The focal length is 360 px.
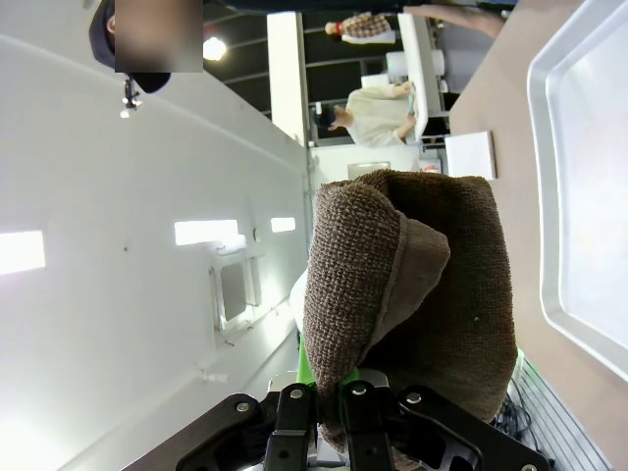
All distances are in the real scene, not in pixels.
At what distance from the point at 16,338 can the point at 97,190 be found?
991mm

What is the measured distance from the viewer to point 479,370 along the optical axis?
0.132 meters

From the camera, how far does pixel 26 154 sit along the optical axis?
4.334 ft

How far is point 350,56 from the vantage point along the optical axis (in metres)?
5.583

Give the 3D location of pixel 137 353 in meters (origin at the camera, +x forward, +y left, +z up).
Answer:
(2.041, 1.132, -0.714)

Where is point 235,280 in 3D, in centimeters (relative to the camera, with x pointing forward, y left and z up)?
(347.5, 77.8, -37.0)

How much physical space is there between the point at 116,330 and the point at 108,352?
154 mm

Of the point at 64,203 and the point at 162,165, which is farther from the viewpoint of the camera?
the point at 162,165

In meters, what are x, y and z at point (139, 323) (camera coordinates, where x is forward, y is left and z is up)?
(2.106, 1.131, -0.525)

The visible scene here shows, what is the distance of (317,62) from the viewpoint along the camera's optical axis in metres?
5.709

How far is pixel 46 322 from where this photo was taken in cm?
139.2

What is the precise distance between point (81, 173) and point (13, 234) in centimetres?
59.2

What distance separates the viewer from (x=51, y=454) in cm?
119.3

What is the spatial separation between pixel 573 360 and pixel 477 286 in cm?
39.4

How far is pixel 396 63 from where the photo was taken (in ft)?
14.387

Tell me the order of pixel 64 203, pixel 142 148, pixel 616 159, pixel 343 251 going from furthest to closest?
pixel 142 148
pixel 64 203
pixel 616 159
pixel 343 251

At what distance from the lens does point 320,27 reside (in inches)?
219.97

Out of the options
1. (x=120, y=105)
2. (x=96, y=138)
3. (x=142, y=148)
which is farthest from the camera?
(x=142, y=148)

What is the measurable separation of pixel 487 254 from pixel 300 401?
0.090 meters

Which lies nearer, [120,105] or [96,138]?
[96,138]

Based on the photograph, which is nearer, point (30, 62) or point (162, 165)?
point (30, 62)

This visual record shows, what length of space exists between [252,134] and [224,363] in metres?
2.645

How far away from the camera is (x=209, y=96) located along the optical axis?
3.180 metres
